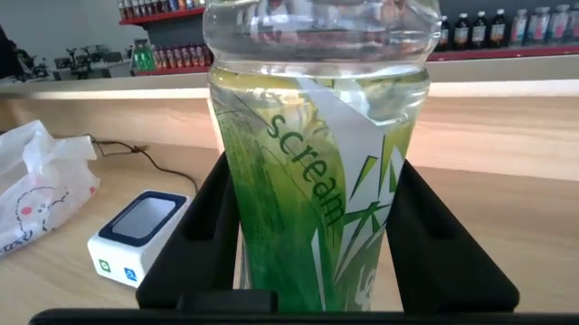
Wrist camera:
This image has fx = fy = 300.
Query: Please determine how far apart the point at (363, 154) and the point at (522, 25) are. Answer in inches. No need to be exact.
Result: Around 75 inches.
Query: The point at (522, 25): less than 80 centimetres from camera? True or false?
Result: False.
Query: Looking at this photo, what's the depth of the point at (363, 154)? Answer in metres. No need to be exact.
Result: The camera is 0.08 metres from the point at (363, 154).
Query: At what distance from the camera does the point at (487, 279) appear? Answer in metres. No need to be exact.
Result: 0.07 metres, roughly.
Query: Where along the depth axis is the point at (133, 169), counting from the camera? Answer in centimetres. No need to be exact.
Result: Roughly 67 centimetres from the viewpoint.
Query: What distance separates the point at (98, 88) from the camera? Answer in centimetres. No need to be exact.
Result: Close to 72 centimetres.
